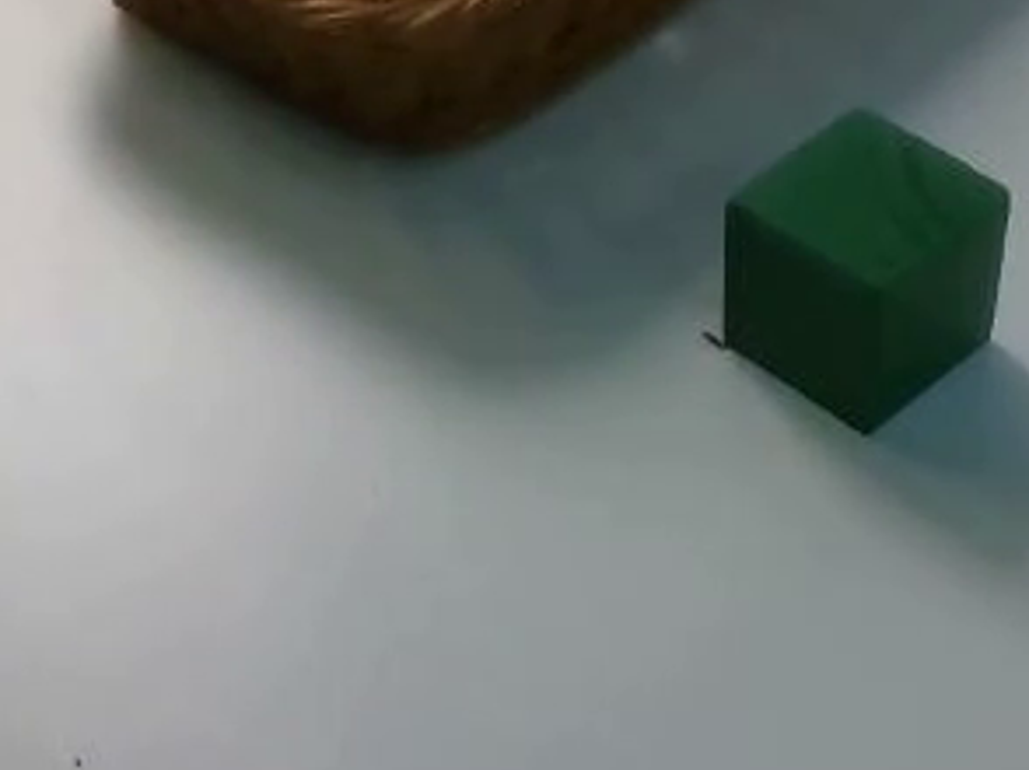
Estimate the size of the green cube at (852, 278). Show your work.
True span ≈ 6.7 cm
Opposite edges: (788, 380), (936, 147)
Span in the image = √((936 − 788)² + (380 − 147)²) = 276 px
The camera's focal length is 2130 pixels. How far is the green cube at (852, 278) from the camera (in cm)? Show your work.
Distance from the camera = focal length × true span ÷ span in the image = 2130 × 6.7 ÷ 276 = 51.7 cm
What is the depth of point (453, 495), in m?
0.518
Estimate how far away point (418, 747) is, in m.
0.468
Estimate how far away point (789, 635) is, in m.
0.485
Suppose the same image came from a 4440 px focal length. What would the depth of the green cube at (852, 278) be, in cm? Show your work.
Distance from the camera = focal length × true span ÷ span in the image = 4440 × 6.7 ÷ 276 = 107.8 cm
